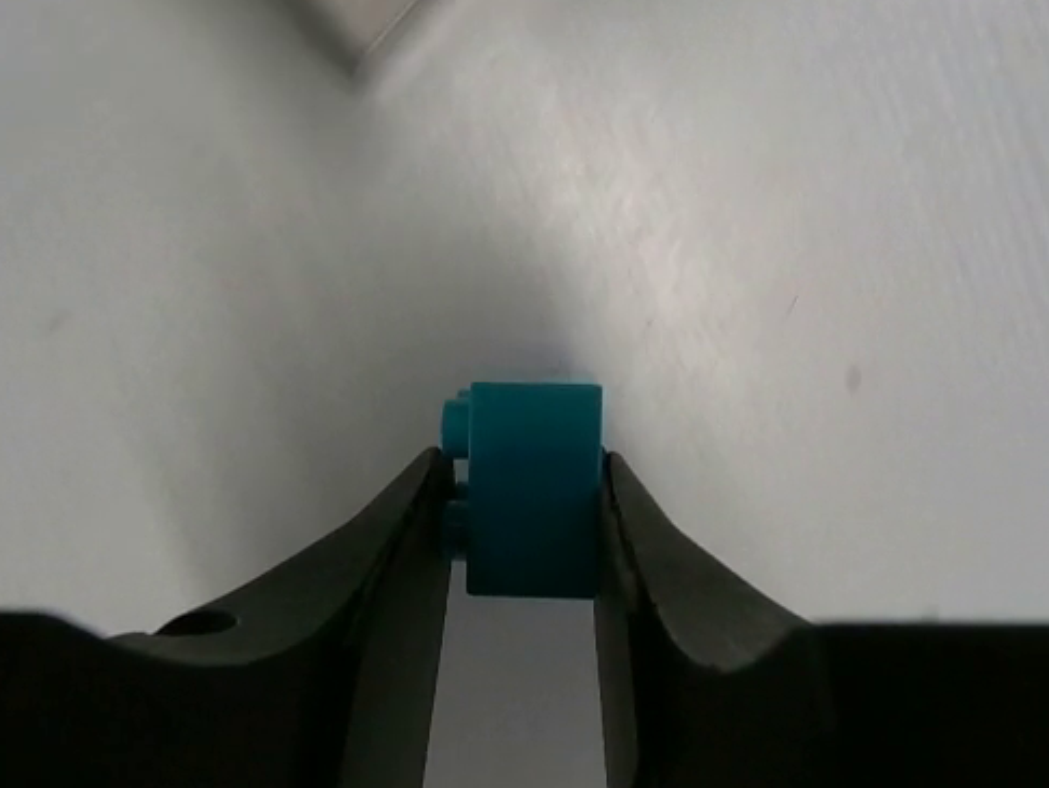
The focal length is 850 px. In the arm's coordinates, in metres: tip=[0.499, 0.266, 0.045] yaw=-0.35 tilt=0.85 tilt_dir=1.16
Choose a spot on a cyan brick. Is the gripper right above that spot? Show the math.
Cyan brick: pixel (532, 488)
Spot straight below the gripper: (523, 471)
Error right in the picture ~ 0.000 m
Error up in the picture ~ 0.002 m
Picture right, in the arm's axes = (cos(yaw), sin(yaw)) = (cos(-0.35), sin(-0.35)) = (0.939, -0.343)
Picture up, in the arm's axes = (-sin(yaw), cos(yaw)) = (0.343, 0.939)
Move = error right * picture right + error up * picture up = 0.000 * (0.939, -0.343) + 0.002 * (0.343, 0.939) = (0.001, 0.002) m
Goal = tip + move = (0.499, 0.266) + (0.001, 0.002) = (0.500, 0.268) m
Distance to move = sqrt(0.001**2 + 0.002**2) = 0.002 m
Lined up (within 0.02 m)? 0.002 < 0.02, so yes
